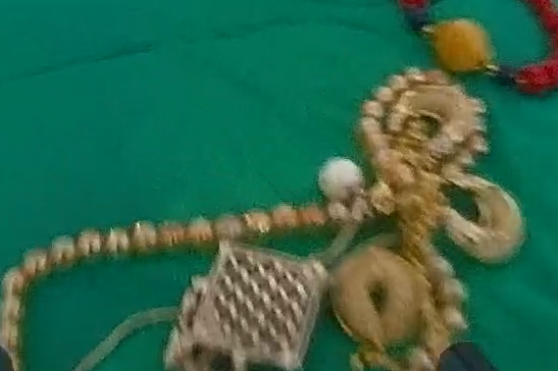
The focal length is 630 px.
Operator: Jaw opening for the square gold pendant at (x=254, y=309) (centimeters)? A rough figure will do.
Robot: 3 centimeters
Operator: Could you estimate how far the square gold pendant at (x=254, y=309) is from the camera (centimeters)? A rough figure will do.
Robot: 14 centimeters
